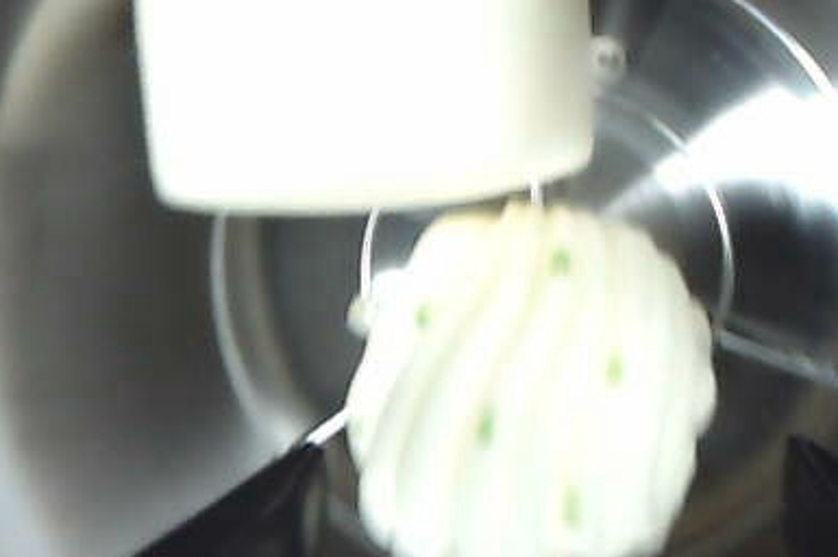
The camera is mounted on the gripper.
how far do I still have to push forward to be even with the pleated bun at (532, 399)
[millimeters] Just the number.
7
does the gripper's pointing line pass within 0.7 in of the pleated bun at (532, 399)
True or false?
True
